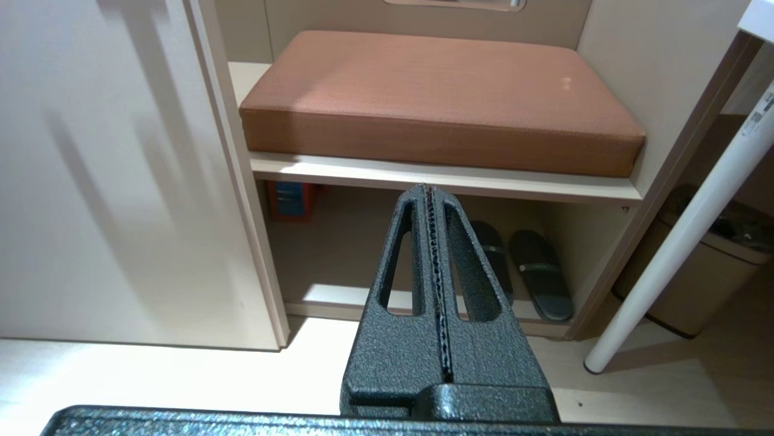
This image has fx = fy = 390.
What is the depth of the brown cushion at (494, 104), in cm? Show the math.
True size ≈ 67.5 cm
Opposite edges: (254, 87), (628, 114)
Size in the image = √((628 - 254)² + (114 - 87)²) = 375 px
Depth = focal length × true size / size in the image = 390 × 67.5 / 375 = 70.2 cm
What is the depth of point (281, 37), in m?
1.03
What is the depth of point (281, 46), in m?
1.04
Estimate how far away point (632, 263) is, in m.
0.91
